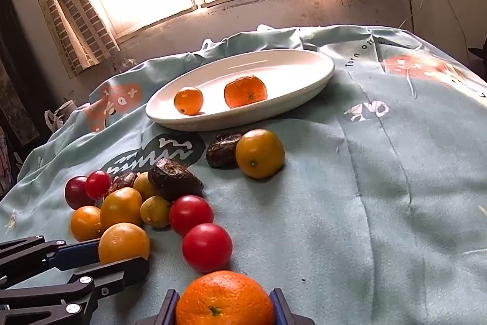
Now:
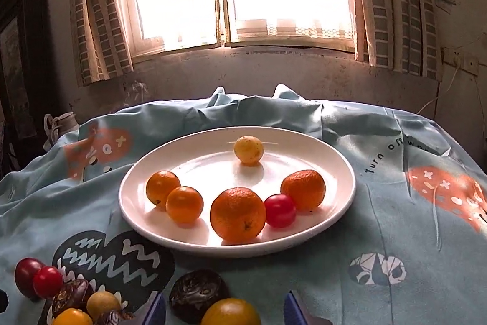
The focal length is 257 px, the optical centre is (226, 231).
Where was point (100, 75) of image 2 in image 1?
[90, 62]
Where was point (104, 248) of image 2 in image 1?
[143, 150]
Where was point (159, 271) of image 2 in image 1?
[193, 149]
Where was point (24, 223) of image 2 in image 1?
[59, 174]
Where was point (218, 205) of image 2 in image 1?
[230, 88]
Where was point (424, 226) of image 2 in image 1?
[399, 85]
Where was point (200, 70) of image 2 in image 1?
[184, 34]
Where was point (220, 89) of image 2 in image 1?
[207, 40]
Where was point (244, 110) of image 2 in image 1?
[233, 45]
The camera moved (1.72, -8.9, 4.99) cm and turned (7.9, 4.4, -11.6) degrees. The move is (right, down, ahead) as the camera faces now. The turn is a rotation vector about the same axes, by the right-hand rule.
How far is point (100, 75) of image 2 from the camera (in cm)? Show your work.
Match in image 1: (90, 62)
Lens distortion: too large to triangulate
Depth by eye ≈ 90.8 cm
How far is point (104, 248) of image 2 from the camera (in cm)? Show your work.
Match in image 1: (143, 150)
Lens distortion: too large to triangulate
Depth by eye ≈ 22.5 cm
